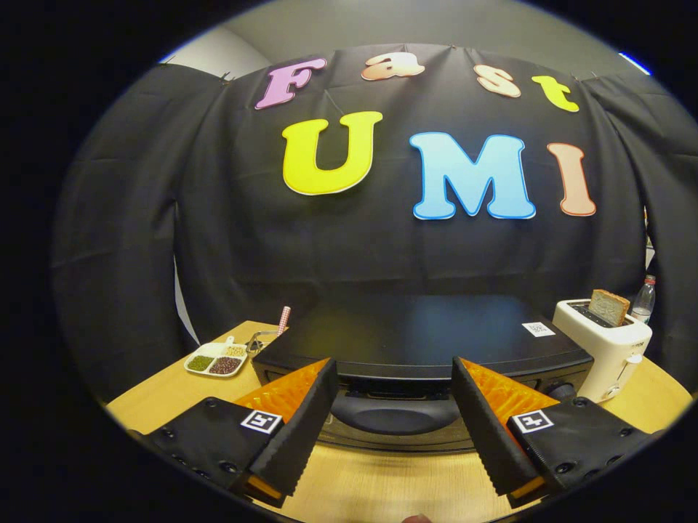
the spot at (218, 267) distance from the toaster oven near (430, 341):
77.9 cm
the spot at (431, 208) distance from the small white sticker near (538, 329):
45.6 cm
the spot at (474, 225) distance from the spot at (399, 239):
20.5 cm
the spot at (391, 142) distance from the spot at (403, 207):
22.8 cm
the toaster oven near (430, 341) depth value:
20.8 cm
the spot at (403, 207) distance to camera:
58.4 cm
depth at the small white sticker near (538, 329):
18.3 cm
